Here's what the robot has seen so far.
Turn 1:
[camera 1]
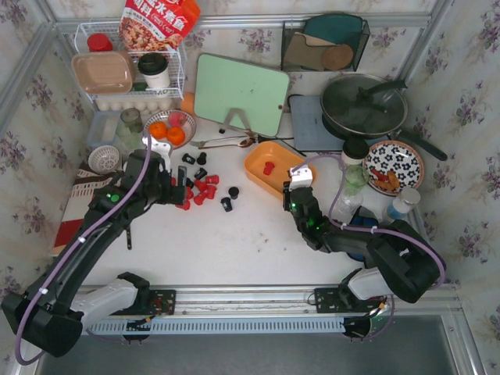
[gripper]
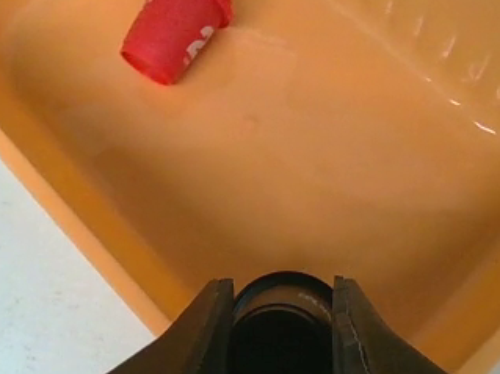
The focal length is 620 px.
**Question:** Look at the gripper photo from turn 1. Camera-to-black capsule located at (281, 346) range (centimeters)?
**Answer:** 13.3

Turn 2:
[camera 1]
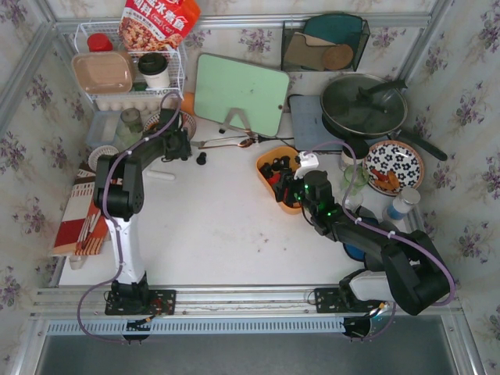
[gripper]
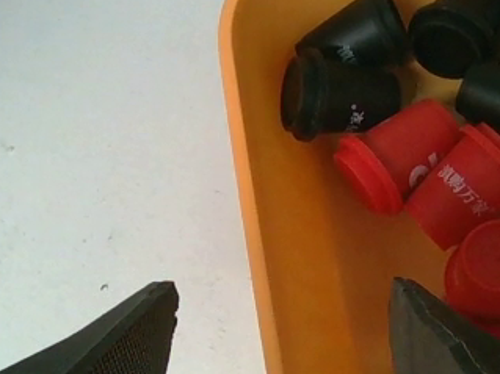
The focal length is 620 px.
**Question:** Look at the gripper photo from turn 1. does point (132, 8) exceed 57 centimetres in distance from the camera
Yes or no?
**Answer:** no

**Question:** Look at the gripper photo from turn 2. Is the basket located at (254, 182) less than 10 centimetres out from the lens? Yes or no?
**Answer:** no

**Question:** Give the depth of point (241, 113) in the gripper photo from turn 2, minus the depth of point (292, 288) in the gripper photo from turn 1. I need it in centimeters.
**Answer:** 7.6

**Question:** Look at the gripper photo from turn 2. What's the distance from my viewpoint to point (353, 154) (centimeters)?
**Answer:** 23.0

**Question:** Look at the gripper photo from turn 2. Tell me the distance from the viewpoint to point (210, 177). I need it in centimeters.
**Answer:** 28.7

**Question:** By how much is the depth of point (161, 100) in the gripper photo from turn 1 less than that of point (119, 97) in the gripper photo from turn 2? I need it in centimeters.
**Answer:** 5.9

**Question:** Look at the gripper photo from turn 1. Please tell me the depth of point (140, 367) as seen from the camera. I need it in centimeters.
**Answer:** 9.2

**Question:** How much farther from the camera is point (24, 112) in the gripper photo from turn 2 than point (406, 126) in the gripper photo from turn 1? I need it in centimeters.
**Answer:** 8.8

